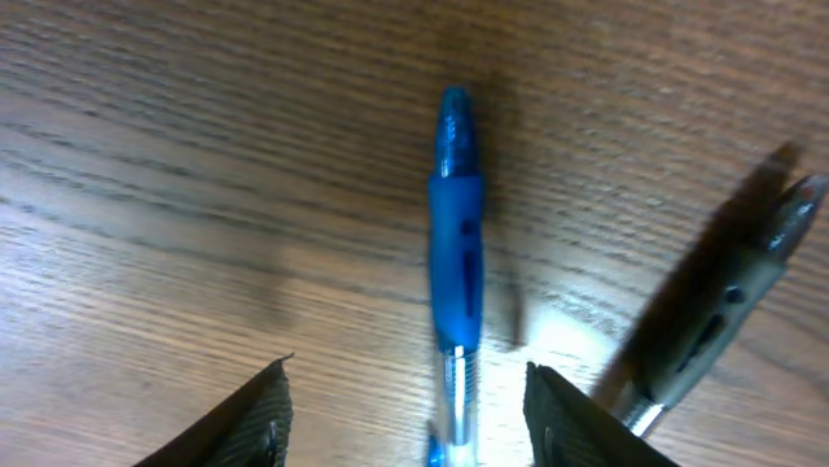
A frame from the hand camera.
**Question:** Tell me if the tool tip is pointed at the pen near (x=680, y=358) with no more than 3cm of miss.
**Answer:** nope

